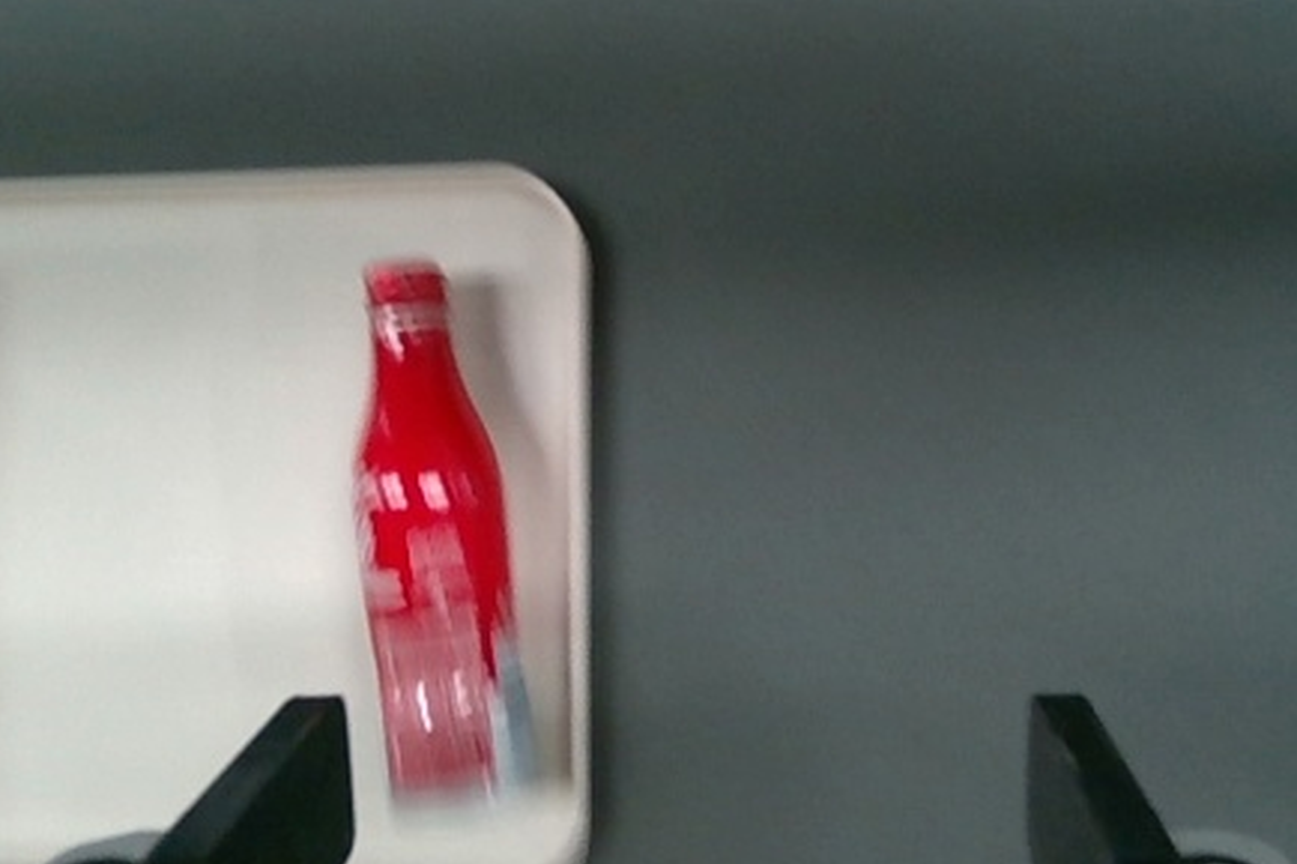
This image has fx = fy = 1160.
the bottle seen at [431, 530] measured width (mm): 49
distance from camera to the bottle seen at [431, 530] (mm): 400
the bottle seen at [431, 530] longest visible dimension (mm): 186
